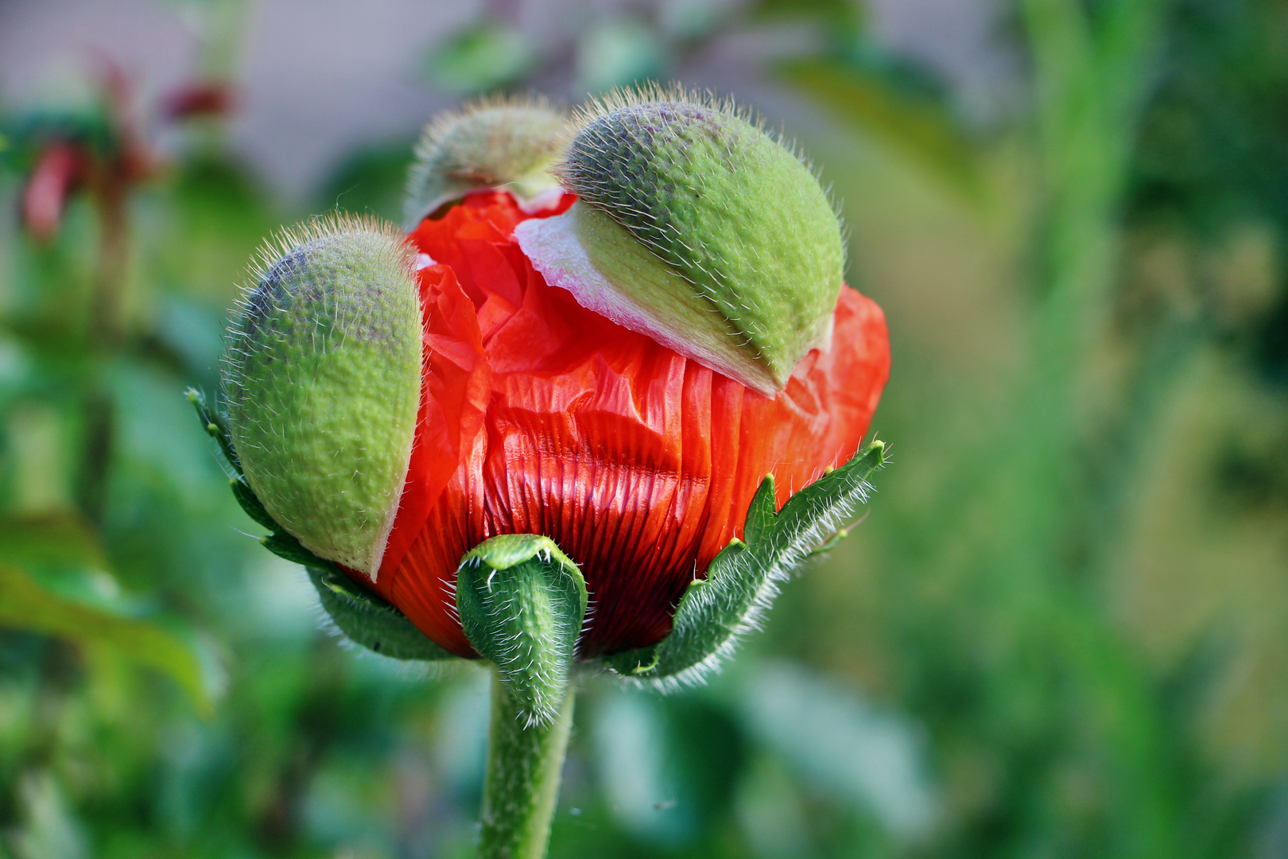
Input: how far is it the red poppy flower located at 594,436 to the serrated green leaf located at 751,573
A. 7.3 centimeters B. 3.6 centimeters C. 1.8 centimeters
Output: C. 1.8 centimeters
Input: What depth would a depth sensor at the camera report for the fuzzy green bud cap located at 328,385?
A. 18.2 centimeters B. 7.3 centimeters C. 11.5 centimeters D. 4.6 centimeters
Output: C. 11.5 centimeters
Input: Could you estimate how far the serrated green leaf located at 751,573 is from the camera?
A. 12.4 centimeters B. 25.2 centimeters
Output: A. 12.4 centimeters
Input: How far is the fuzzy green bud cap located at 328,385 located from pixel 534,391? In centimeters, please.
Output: 1.7 centimeters.
